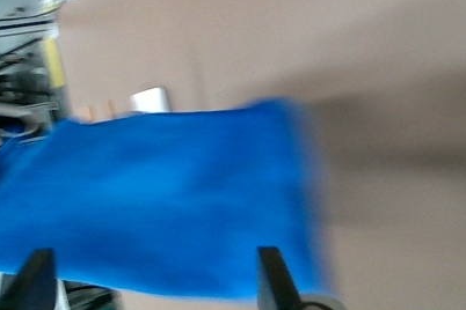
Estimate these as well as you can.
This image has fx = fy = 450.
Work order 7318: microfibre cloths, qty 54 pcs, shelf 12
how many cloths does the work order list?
54 pcs
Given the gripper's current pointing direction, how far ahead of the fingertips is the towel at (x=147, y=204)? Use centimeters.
12.0 cm
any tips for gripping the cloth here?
Pinch it by an edge or corner and lift slowly so it doesn't slip or bunch up.
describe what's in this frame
A blurry wrist-camera view of a blue cloth over a beige surface, with dark gripper fingers at the bottom edge and some equipment at the upper left.
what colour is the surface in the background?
Beige or light tan
